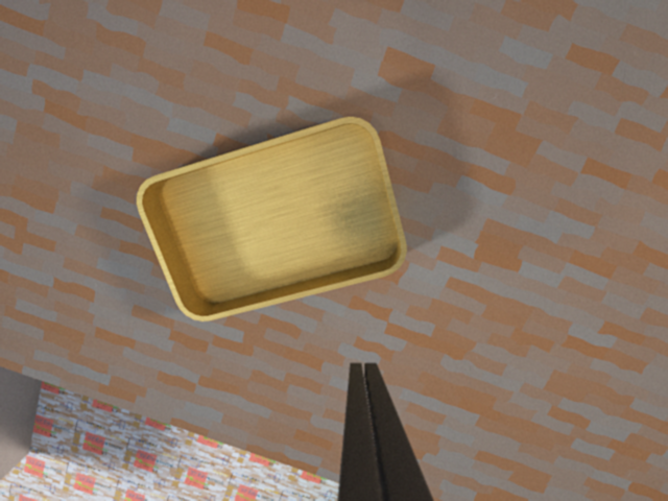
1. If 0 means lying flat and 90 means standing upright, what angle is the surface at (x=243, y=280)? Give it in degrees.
0
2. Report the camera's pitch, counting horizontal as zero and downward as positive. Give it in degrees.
74
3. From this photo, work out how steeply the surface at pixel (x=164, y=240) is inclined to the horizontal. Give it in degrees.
90
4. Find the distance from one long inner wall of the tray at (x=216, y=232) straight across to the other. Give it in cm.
8.1
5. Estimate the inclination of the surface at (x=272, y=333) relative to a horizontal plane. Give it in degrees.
0
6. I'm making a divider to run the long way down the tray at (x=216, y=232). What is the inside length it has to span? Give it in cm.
13.1
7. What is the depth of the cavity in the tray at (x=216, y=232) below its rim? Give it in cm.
2.0
